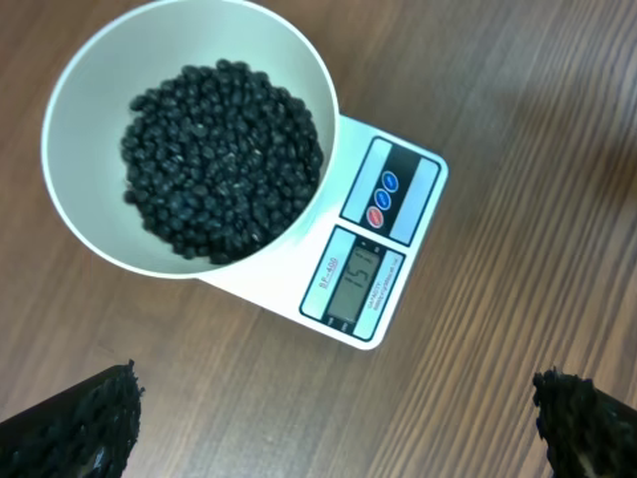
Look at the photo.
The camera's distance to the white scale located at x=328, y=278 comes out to 301 mm.
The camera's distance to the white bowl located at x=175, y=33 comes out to 267 mm.
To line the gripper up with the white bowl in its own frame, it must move 70 mm up.
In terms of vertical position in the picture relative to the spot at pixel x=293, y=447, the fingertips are further up.
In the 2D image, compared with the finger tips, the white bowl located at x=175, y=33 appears higher.
